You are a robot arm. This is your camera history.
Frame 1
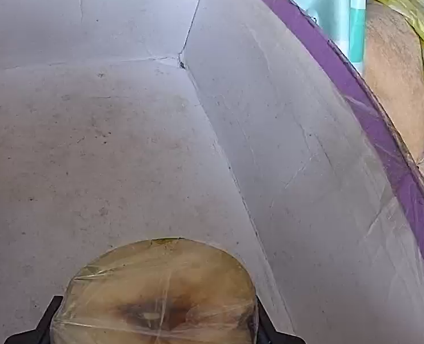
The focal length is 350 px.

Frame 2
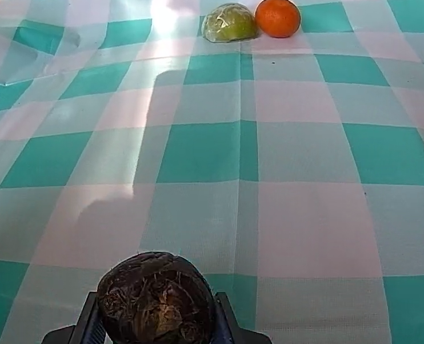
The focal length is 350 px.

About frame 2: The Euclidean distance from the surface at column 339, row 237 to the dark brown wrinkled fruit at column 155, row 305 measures 0.096 metres.
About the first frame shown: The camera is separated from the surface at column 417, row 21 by 0.667 metres.
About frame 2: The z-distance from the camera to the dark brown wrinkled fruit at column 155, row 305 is 0.097 metres.
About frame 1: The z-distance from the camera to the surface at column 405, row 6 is 0.688 metres.
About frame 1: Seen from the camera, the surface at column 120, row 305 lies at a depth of 0.093 metres.
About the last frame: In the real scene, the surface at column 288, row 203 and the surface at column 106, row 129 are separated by 0.138 metres, point to point.
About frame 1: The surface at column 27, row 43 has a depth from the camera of 0.226 metres.
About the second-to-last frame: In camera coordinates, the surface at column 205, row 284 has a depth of 0.102 metres.
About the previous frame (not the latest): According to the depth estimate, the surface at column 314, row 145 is 0.181 metres from the camera.
